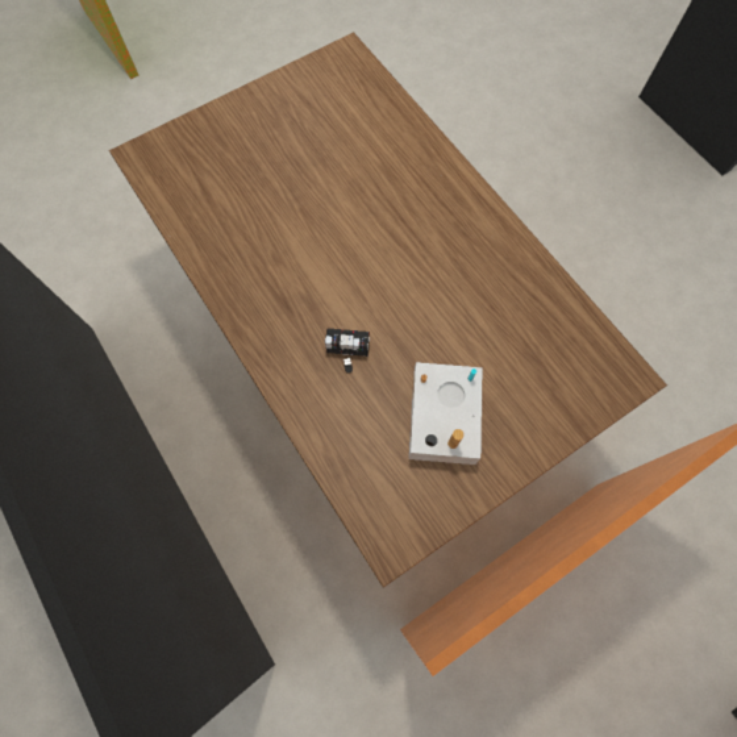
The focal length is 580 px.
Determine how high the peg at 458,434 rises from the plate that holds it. 70mm
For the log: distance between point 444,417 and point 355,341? 227mm
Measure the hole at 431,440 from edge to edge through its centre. 24mm
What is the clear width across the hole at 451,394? 52mm
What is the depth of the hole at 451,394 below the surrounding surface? 12mm
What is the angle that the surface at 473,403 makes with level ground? 0°
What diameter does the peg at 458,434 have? 20mm
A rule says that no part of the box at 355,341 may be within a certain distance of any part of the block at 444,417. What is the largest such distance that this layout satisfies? 98mm
